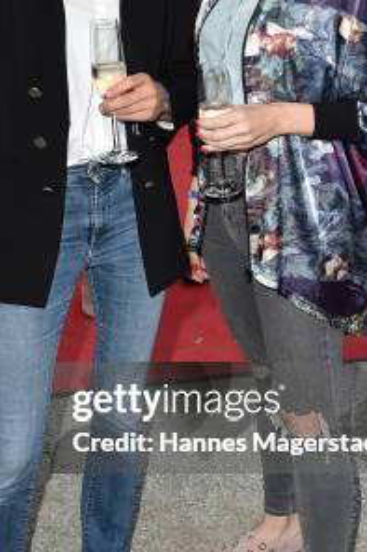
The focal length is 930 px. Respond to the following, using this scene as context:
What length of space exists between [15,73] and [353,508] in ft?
4.23

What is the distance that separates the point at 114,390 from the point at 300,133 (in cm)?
84

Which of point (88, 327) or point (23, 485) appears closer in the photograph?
point (23, 485)

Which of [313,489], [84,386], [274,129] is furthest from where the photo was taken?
[84,386]

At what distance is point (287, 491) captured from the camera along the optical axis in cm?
284

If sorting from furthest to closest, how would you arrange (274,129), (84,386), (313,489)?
(84,386) > (313,489) > (274,129)

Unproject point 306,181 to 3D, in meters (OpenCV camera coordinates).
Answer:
(0.27, -0.20, 2.01)

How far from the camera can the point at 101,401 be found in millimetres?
2378

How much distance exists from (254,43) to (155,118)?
0.86 ft

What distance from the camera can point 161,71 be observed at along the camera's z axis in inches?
85.7

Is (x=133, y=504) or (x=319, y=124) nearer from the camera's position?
(x=319, y=124)

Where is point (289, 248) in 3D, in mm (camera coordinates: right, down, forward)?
(233, -60, 2052)

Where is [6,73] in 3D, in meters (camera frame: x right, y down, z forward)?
(-0.38, -0.44, 1.97)

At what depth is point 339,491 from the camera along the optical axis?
2242 millimetres

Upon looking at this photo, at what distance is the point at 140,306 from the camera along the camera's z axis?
2.25 m

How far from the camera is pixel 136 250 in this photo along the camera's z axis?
2.18 m

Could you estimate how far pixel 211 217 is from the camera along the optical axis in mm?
2279

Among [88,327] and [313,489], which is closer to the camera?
[313,489]

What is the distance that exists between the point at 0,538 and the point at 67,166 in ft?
3.07

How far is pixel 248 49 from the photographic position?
1959 millimetres

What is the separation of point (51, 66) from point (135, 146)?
26 cm

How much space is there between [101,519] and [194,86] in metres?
1.18

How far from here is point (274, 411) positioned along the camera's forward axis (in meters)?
2.52
